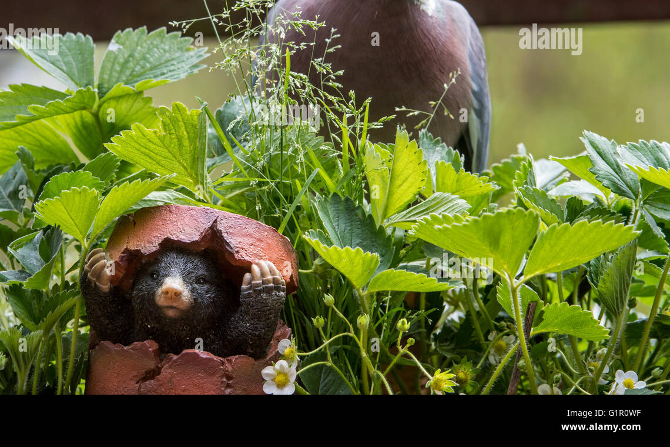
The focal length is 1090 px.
Does the gap between the lens and pixel 268,191 exceed 78 cm? -> no
Could you figure out which of the cracked clay pot at 232,266 and the wood pigeon is farther away? Answer in a sentence. -> Ranking the cracked clay pot at 232,266 and the wood pigeon by depth, the farther comes out as the wood pigeon.
Which is closest to the camera between pixel 380,38 and the mole figurine? Answer in a sentence. -> From the camera's viewpoint, the closer of pixel 380,38 and the mole figurine is the mole figurine.
Find the depth of pixel 349,75. Answer in a sentence. -> The estimated depth of pixel 349,75 from the camera is 66.4 cm.
What's the camera's distance to pixel 79,148? Answer in a sentence. -> The distance from the camera to pixel 79,148 is 58.1 cm.
What's the length of the vector from the wood pigeon at 395,18 to the cracked clay pot at 232,266? Answer in a sentence. -> The straight-line distance between the wood pigeon at 395,18 and the cracked clay pot at 232,266 is 24.3 cm.
